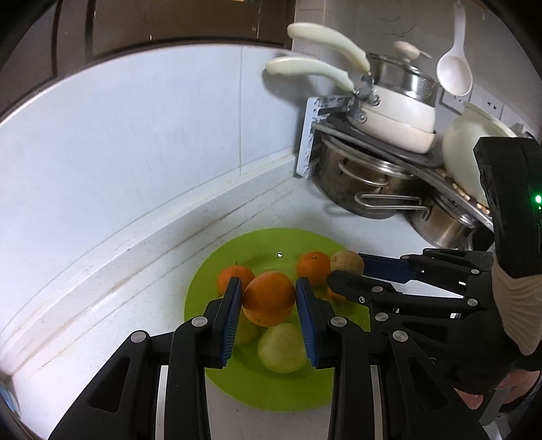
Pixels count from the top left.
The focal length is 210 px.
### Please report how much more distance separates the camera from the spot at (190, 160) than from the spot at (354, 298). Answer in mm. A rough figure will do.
Approx. 111mm.

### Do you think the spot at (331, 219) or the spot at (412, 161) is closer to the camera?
The spot at (412, 161).

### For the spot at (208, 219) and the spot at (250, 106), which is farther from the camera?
The spot at (208, 219).

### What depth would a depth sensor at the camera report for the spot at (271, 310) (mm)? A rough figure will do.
Approx. 110mm.

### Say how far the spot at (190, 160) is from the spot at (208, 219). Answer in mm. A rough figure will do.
Approx. 95mm.

